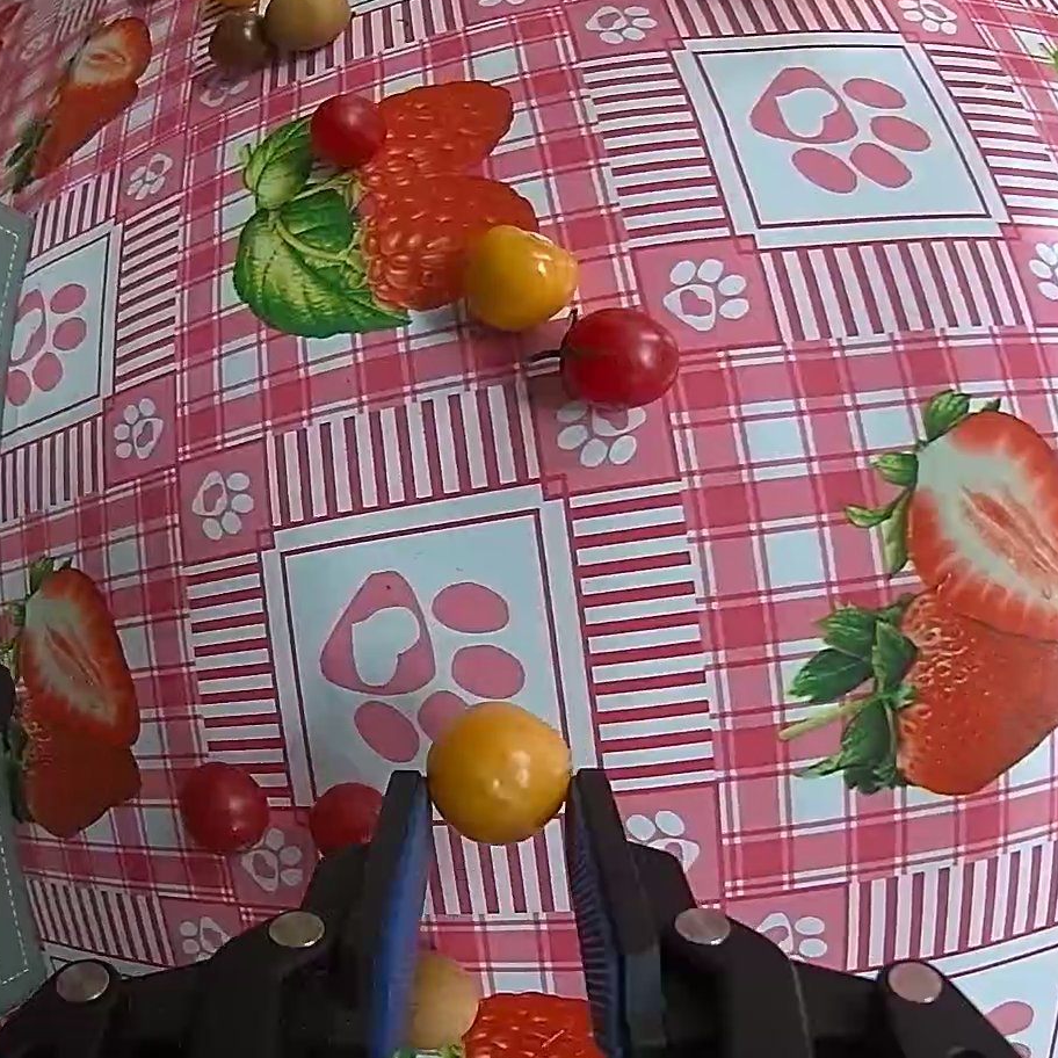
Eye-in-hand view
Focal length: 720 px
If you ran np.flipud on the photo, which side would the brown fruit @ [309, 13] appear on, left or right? left
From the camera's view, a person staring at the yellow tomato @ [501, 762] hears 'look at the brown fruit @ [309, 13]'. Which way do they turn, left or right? left
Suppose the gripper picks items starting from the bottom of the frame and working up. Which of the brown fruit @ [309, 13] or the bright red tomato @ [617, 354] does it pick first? the bright red tomato
